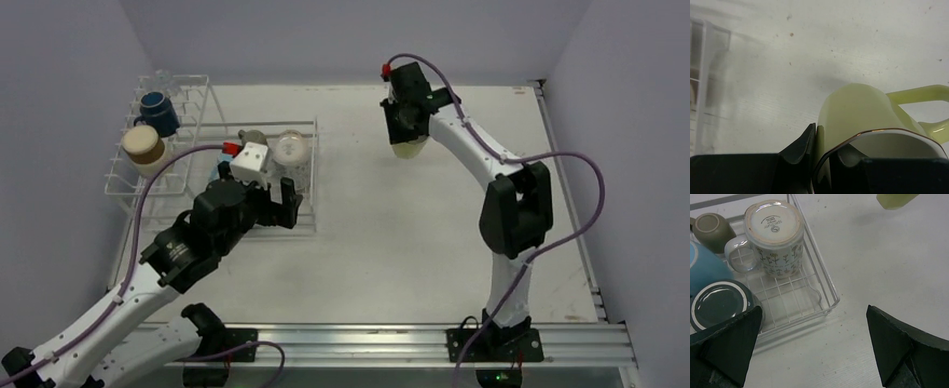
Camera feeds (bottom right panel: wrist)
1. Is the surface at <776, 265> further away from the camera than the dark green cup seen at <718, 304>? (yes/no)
yes
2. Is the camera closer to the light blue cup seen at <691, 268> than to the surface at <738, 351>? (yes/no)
no
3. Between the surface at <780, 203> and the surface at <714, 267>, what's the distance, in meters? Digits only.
0.142
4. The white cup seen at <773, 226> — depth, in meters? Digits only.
0.255
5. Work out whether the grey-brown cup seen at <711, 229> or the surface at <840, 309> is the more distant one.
surface at <840, 309>
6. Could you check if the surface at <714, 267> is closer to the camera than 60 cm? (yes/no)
yes
